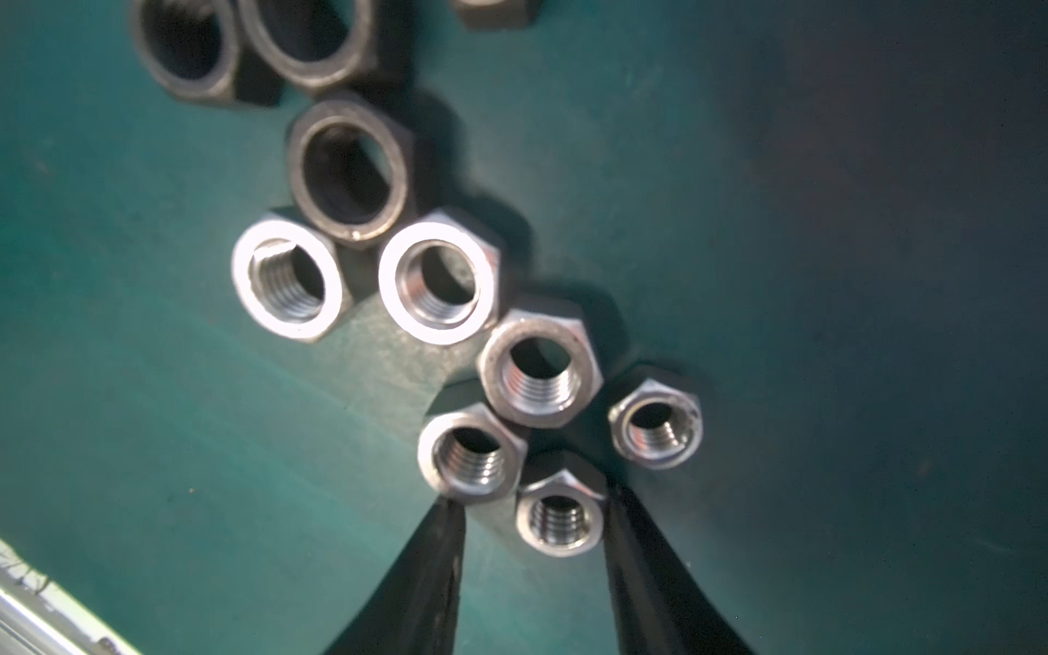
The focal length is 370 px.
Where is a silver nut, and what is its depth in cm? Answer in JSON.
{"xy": [562, 494], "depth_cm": 8.6}
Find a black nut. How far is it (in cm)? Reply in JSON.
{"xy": [198, 58], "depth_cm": 6.9}
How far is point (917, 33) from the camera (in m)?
0.06
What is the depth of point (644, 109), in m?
0.07
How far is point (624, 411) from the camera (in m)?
0.08
